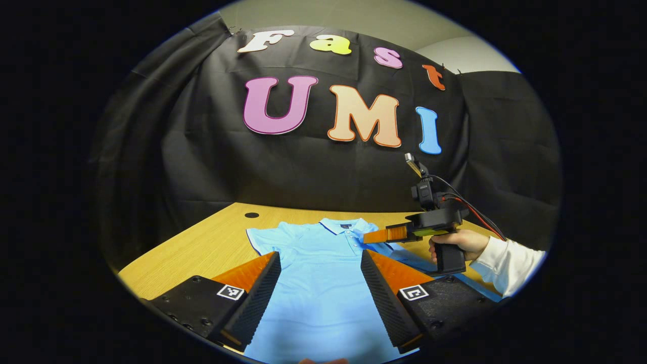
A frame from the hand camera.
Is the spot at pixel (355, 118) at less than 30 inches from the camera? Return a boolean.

True

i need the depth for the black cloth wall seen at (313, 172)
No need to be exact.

24 inches

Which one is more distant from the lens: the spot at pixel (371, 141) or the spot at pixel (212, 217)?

The spot at pixel (371, 141)

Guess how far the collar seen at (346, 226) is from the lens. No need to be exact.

20 inches

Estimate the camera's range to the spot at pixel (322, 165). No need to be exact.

24 inches

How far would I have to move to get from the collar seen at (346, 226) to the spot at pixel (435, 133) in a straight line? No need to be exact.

26 inches

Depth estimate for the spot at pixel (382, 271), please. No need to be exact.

4 inches

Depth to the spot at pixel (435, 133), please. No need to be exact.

24 inches

